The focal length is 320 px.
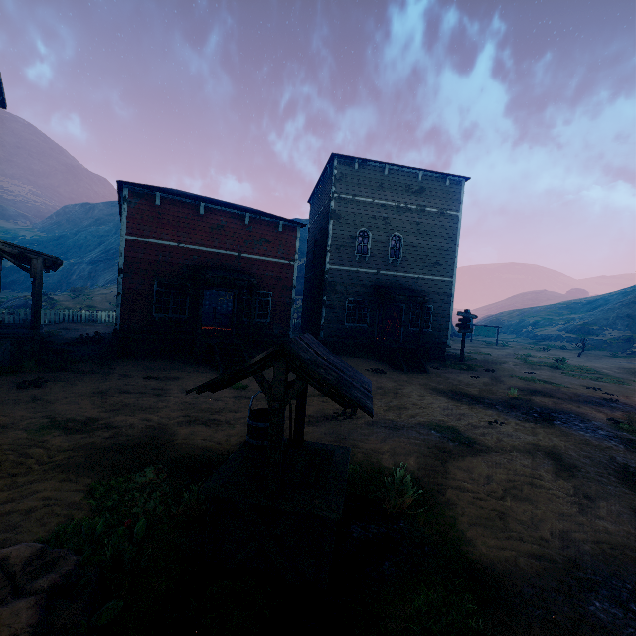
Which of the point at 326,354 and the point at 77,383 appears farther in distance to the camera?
the point at 77,383

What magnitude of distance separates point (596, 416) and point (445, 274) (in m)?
11.0

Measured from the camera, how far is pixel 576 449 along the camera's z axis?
703 cm

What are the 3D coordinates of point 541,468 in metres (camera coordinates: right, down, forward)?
(4.22, 2.85, 6.02)

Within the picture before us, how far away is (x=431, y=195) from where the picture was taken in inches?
740

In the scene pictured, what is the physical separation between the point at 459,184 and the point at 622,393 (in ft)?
44.2

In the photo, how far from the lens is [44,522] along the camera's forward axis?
3740 millimetres

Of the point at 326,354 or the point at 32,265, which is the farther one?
the point at 32,265

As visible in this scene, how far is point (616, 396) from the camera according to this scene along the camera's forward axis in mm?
13664

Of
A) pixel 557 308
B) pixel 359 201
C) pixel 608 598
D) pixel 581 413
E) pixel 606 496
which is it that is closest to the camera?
pixel 608 598

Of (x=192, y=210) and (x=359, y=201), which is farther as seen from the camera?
(x=359, y=201)

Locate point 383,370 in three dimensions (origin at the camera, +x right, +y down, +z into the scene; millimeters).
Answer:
(2973, 2383, 14523)

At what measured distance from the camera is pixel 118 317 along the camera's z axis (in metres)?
13.1

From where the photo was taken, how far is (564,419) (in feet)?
30.5

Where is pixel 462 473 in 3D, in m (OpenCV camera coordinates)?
(2.56, 2.75, 5.63)

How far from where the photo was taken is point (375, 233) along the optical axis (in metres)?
18.2

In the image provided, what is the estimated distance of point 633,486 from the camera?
224 inches

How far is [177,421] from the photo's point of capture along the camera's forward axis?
682cm

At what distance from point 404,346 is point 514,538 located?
43.1 ft

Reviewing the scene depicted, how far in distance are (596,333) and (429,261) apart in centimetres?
3840

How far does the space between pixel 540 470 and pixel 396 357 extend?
33.1 feet

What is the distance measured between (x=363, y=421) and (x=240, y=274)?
360 inches

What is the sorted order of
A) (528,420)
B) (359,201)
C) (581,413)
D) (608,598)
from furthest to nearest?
(359,201) > (581,413) > (528,420) > (608,598)
